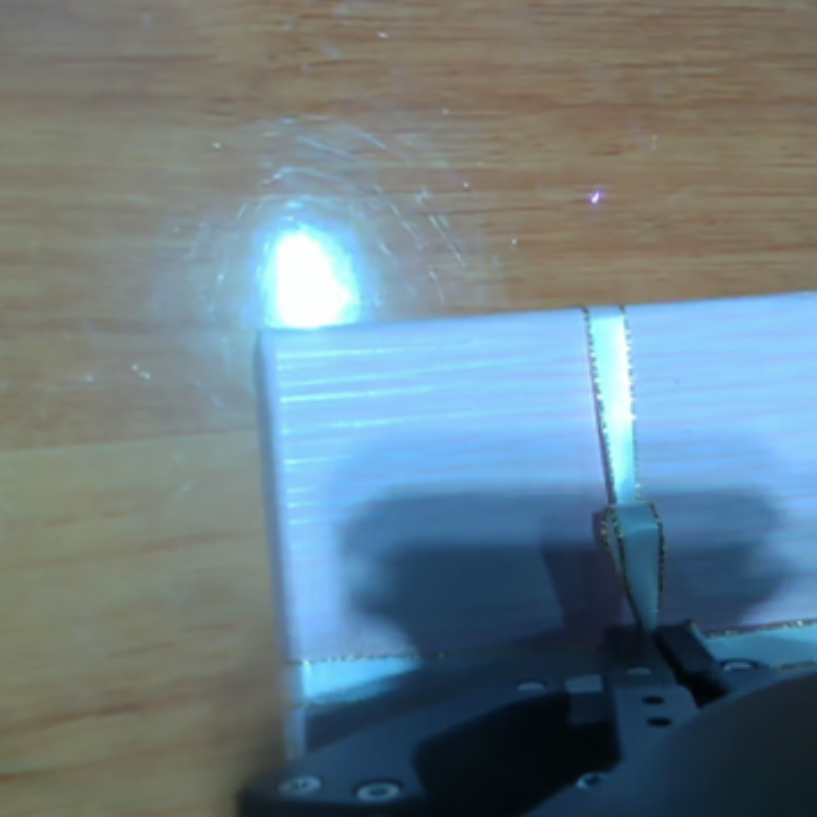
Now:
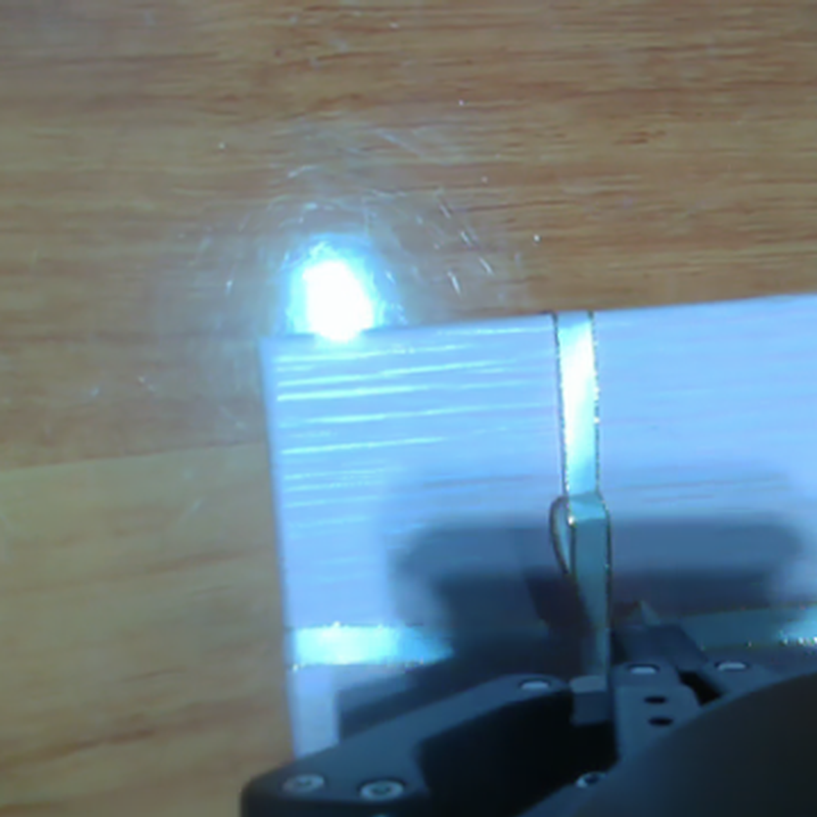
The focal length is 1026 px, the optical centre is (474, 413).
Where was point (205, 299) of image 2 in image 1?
[198, 291]
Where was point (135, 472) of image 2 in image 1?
[127, 455]
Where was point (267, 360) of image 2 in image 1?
[268, 352]
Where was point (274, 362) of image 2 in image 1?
[275, 354]
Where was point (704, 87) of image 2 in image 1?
[675, 104]
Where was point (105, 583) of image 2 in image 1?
[96, 561]
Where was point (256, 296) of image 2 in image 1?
[246, 290]
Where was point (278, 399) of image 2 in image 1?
[279, 391]
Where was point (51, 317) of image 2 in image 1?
[48, 305]
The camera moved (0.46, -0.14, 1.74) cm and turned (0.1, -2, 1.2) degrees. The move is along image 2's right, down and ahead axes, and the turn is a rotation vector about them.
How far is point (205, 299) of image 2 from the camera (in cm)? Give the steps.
In image 1: (198, 291)
Lens distortion: small
Corrected for the turn = (198, 291) rotated by (-0.1, 2, -1.2) degrees = (234, 299)
Disparity in x = 234 − 205 = 29 px
Pixels from centre = 234 − 474 = -240 px
Depth = (focal length × move right − pixels from centre × move ahead) / disparity = (1026 × 0.46 − (-240) × 1.74) / 29 = (471.96 − (-417.6)) / 29 = 889.56 / 29 = 30.7 cm
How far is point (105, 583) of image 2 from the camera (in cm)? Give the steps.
In image 1: (96, 561)
Lens distortion: small
Corrected for the turn = (96, 561) rotated by (-0.1, 2, -1.2) degrees = (139, 568)
Disparity in x = 139 − 105 = 34 px
Pixels from centre = 139 − 474 = -335 px
Depth = (focal length × move right − pixels from centre × move ahead) / disparity = (1026 × 0.46 − (-335) × 1.74) / 34 = (471.96 − (-582.9)) / 34 = 1054.86 / 34 = 31.0 cm
